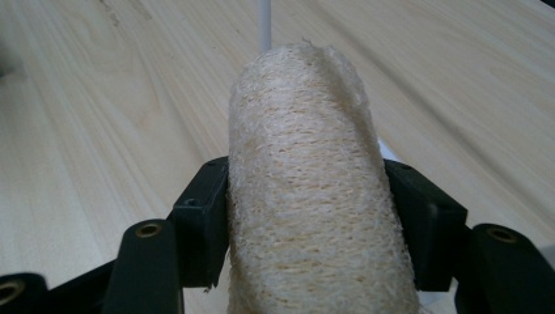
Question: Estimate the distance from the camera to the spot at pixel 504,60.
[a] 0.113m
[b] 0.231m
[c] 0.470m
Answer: [b] 0.231m

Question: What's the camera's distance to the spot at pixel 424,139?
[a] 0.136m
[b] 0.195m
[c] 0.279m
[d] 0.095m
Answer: [b] 0.195m

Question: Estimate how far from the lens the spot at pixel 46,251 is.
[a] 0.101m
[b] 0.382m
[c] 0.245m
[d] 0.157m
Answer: [d] 0.157m

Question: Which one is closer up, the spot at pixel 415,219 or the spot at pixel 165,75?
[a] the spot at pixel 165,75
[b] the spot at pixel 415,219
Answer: [b] the spot at pixel 415,219

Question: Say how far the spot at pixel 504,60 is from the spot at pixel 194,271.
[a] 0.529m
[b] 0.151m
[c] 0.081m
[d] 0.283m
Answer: [d] 0.283m

